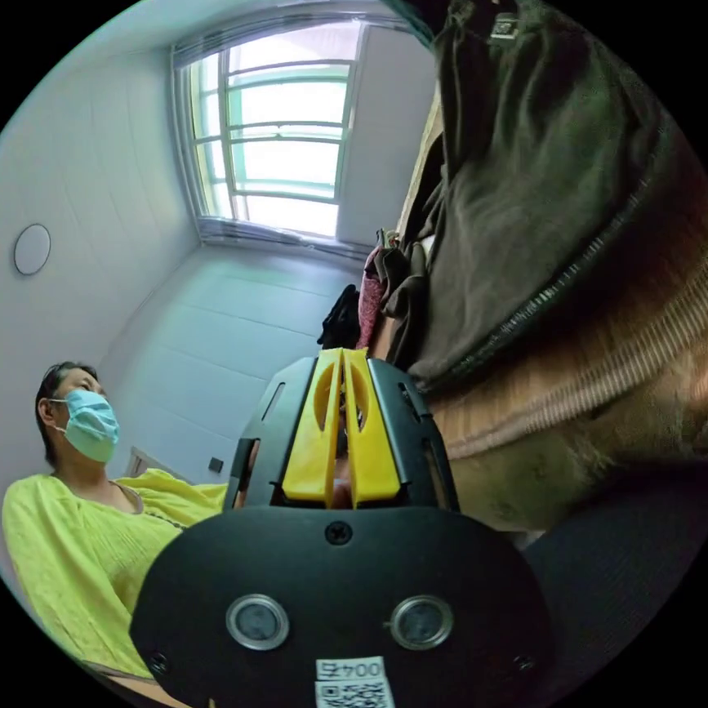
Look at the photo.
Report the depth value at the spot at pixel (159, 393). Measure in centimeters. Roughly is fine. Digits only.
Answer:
164
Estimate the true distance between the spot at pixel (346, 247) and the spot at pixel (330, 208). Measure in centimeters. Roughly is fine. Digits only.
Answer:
49
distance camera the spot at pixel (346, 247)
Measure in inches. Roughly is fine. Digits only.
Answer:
95
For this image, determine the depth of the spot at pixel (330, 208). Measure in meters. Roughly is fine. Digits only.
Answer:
2.25
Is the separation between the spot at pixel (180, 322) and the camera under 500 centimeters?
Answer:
Yes.
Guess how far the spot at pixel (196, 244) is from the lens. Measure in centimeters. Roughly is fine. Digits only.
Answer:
264
